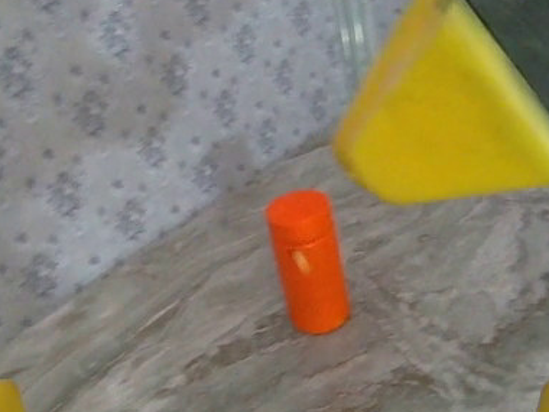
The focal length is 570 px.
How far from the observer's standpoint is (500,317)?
0.441 metres

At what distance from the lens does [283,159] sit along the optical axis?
78.3cm

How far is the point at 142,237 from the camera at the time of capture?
25.98 inches

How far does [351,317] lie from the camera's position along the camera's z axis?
18.81 inches

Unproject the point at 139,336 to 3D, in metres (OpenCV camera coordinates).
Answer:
(-0.122, 0.117, 0.513)

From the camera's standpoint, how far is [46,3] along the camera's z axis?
1.750ft

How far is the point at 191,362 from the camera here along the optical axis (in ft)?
1.541

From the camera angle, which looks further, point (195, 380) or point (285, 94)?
point (285, 94)

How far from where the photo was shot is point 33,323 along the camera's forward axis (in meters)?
0.577

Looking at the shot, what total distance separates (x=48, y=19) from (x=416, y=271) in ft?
1.376

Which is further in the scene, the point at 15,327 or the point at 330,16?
the point at 330,16

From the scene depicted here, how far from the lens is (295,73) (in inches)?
31.43

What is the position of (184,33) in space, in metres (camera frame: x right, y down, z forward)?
(-0.105, -0.199, 0.653)

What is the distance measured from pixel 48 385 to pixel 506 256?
0.413 metres

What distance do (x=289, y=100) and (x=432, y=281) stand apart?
39.1 cm

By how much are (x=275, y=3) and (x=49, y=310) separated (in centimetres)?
47.2

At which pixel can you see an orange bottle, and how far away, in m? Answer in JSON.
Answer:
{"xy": [307, 262], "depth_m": 0.432}

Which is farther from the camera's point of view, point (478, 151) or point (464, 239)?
point (464, 239)
